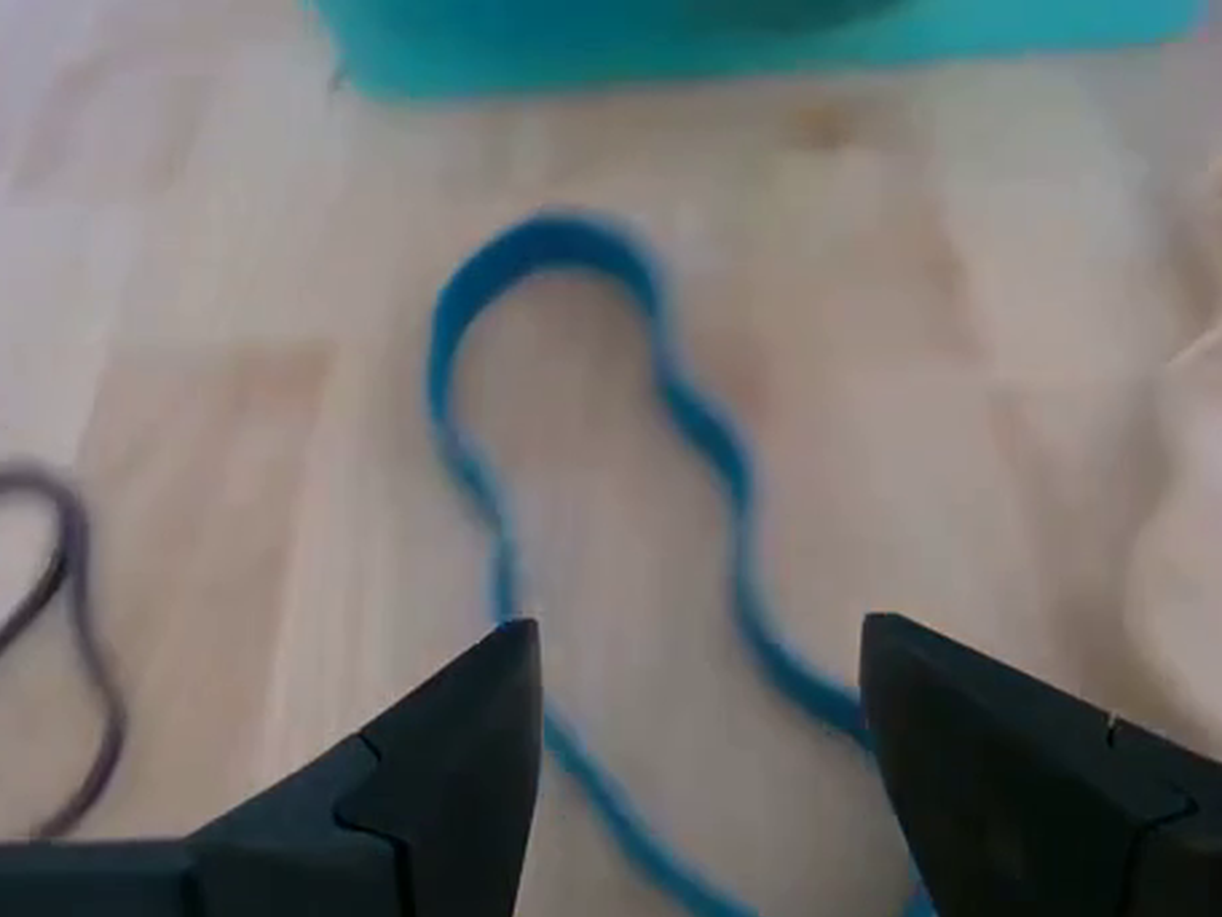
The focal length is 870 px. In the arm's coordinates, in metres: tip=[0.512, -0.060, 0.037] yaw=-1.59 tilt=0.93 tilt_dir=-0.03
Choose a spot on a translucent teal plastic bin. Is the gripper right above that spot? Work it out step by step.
Translucent teal plastic bin: at (427, 49)
Where the gripper would land: (676, 740)
Offset right in the picture ≈ -0.057 m
Offset up in the picture ≈ 0.167 m
Picture right, in the arm's axes = (cos(yaw), sin(yaw)) = (cos(-1.59), sin(-1.59)) = (-0.019, -1.000)
Picture up, in the arm's axes = (-sin(yaw), cos(yaw)) = (1.000, -0.019)
Move = offset right · picture right + offset up · picture up = -0.057 · (-0.019, -1.000) + 0.167 · (1.000, -0.019) = (0.168, 0.054) m
New position = tip + move = (0.512, -0.060) + (0.168, 0.054) = (0.680, -0.006) m
Length of the move = √(0.168² + 0.054²) = 0.176 m
Lined up (within 0.02 m)? 0.176 ≥ 0.02, so no
